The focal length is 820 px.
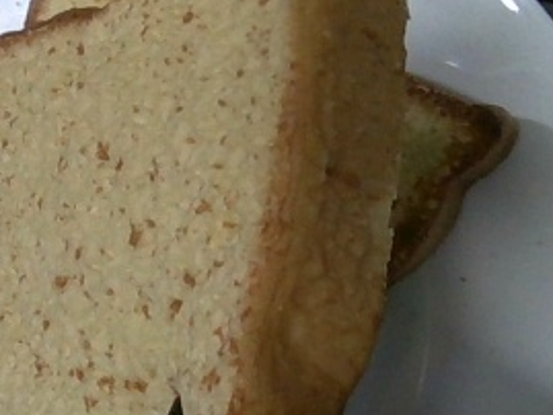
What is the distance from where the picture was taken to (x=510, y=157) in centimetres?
16.9

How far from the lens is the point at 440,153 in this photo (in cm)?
15.9

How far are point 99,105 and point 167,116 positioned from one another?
1.8 centimetres

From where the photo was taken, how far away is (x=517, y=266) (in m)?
0.167

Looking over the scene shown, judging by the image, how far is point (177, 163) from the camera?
0.102 m

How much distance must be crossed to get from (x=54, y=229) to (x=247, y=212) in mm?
45

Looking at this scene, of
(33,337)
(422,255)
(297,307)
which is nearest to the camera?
(297,307)

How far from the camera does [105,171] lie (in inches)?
4.52

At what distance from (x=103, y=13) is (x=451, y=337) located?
0.093m

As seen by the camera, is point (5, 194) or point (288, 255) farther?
point (5, 194)

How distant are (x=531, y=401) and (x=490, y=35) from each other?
7.1cm

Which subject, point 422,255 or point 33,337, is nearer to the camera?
point 33,337

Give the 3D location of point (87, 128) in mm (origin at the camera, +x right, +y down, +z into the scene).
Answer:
(-28, -12, 121)

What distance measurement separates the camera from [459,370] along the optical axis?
0.545 feet

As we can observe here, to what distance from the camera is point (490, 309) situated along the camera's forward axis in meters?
0.167

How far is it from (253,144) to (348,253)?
0.016m

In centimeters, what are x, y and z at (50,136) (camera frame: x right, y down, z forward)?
(-3.6, -1.2, 12.9)

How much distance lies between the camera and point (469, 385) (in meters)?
0.165

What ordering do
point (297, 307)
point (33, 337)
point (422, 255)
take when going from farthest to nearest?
point (422, 255) → point (33, 337) → point (297, 307)

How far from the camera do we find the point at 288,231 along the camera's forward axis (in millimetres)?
85

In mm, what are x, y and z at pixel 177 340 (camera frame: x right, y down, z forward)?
(-12, 16, 95)

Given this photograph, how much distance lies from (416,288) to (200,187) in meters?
0.086

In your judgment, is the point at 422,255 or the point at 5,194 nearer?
the point at 5,194
